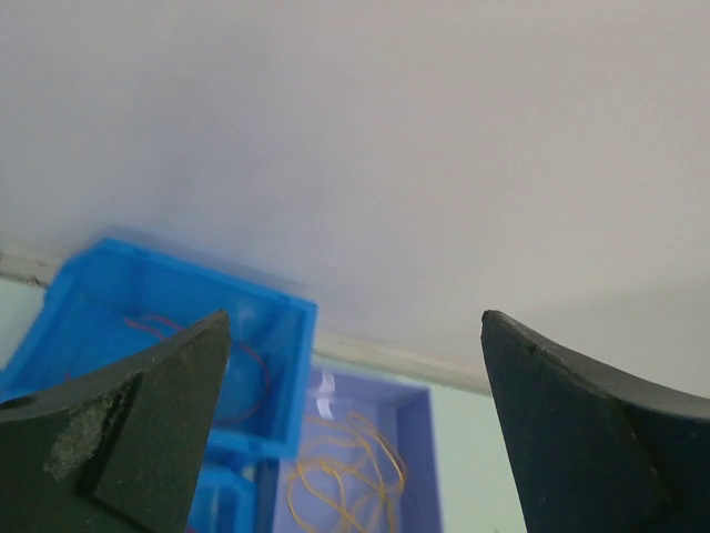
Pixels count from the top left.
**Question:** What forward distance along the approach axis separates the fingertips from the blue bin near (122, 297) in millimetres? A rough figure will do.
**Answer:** 171

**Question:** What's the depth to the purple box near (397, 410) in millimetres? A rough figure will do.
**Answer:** 528

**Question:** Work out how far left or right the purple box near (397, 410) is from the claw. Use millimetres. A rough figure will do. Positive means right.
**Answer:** 50

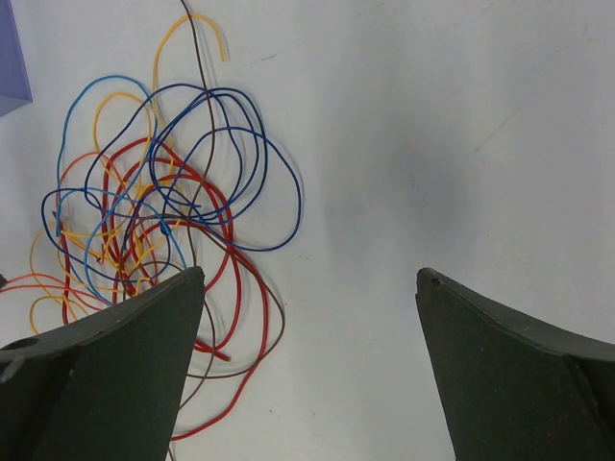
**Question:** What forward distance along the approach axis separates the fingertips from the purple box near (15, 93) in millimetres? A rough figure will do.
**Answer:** 236

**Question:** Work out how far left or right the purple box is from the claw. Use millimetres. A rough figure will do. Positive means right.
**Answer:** -273

